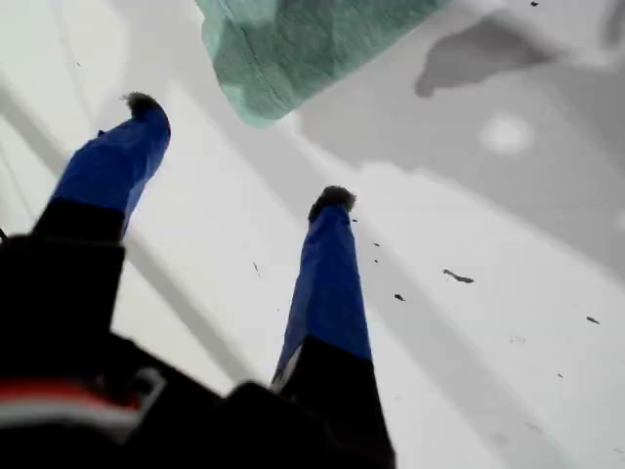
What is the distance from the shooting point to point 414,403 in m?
0.243
